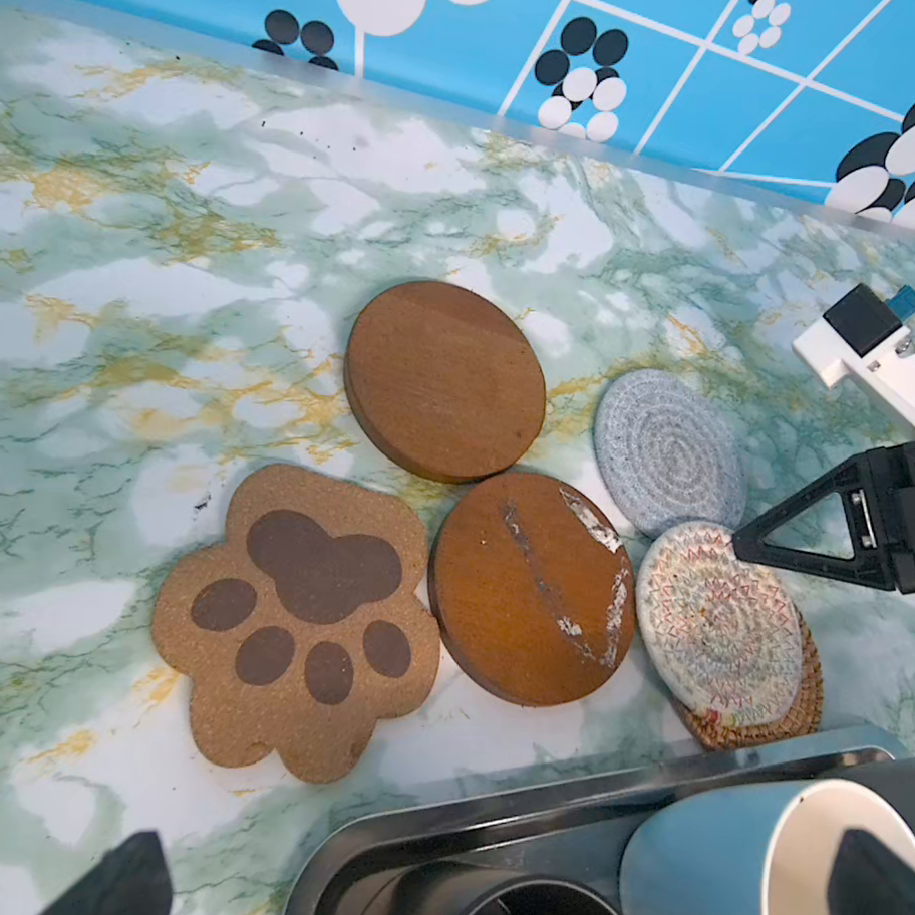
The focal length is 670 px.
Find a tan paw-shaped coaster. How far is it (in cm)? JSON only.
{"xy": [296, 628], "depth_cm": 28.3}
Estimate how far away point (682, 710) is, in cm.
34.8
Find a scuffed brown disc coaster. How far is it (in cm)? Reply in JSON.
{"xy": [530, 582], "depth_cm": 33.0}
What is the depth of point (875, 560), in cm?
34.2
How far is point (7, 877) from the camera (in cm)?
22.4
